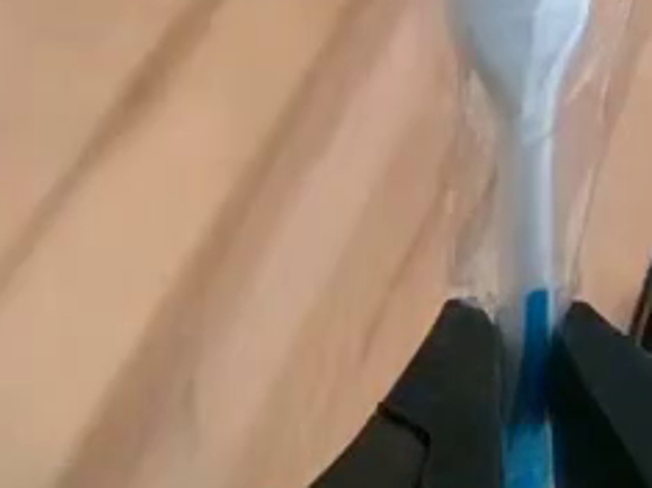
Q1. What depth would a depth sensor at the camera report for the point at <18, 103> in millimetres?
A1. Its depth is about 290 mm.

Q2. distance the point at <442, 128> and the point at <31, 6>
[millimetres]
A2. It comes to 159 mm.

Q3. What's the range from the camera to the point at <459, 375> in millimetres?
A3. I'd estimate 83 mm.

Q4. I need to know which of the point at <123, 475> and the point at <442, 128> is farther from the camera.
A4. The point at <442, 128>, I'd say.

